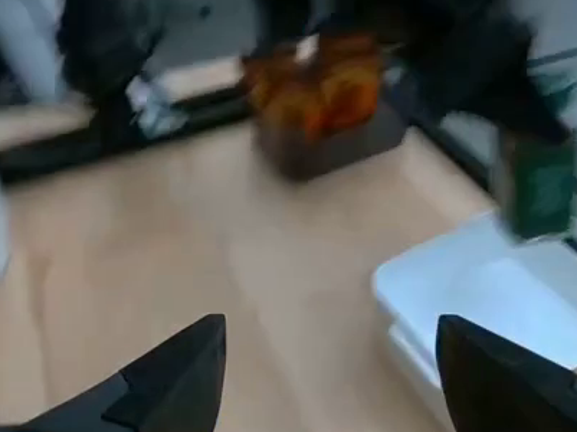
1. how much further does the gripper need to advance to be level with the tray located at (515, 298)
approx. 29.2cm
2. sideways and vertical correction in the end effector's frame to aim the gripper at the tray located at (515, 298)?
right 20.1cm, then down 13.6cm
